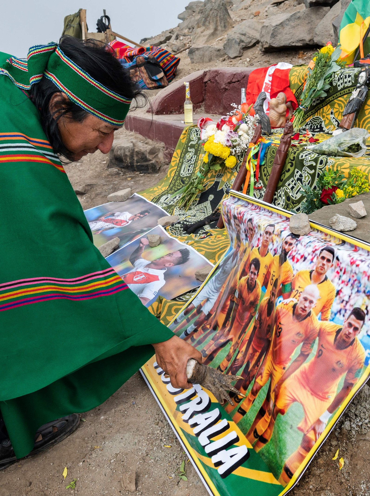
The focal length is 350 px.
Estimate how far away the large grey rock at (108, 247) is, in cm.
349.1
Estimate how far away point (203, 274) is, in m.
2.676
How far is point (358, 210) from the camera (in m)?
1.831
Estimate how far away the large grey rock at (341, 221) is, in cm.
168.3
